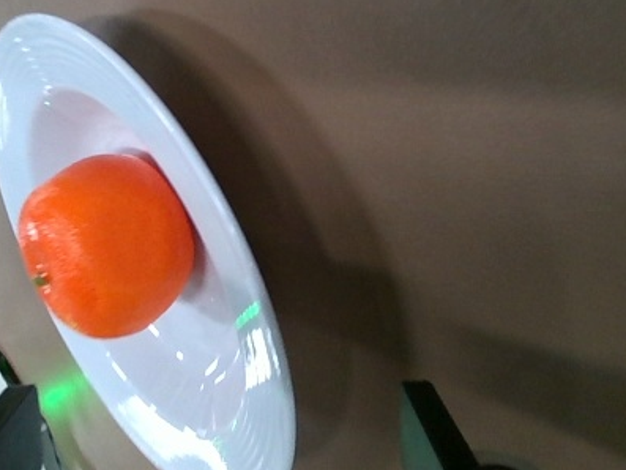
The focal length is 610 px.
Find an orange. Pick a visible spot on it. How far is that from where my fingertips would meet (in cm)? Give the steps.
Where the fingertips would meet: pixel (222, 391), depth ≈ 16.4 cm
Orange: pixel (106, 234), depth ≈ 21.7 cm
Forward = object depth - fingertip depth = 21.7 - 16.4 = 5.3 cm
Right of the fingertips ≈ -4.5 cm
Down from the fingertips ≈ -3.7 cm
Total distance = sqrt(forward^2 + right^2 + down^2) = sqrt(5.3^2 + (-4.5)^2 + (-3.7)^2) = 7.9 cm
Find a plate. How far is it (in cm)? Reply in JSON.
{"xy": [193, 387], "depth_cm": 26.6}
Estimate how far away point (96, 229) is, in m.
0.217
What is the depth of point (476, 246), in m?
0.154
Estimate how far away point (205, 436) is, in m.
0.258
